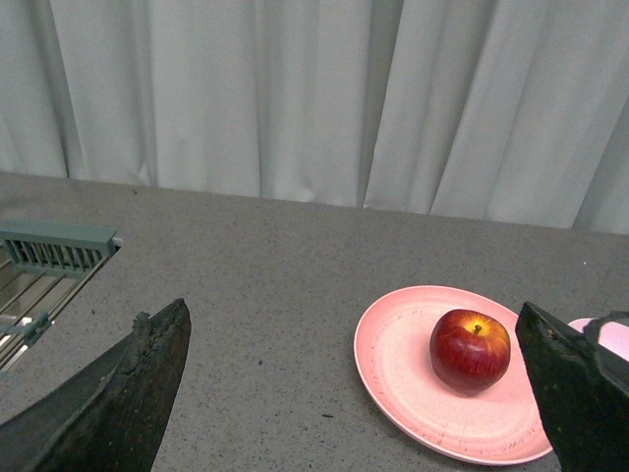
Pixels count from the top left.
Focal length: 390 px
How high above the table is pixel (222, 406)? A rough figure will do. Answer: Approx. 0 inches
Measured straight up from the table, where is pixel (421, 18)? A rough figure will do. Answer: Approx. 13 inches
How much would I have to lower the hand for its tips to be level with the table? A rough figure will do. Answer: Approx. 11 inches
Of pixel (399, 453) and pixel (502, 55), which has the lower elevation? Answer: Pixel (399, 453)
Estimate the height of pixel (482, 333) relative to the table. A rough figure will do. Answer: Approx. 3 inches
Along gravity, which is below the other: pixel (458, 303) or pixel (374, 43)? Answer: Pixel (458, 303)
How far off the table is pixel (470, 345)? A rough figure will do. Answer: Approx. 3 inches
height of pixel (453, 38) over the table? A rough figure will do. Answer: Approx. 12 inches
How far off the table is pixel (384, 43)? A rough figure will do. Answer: Approx. 11 inches
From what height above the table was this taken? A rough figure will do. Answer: Approx. 14 inches
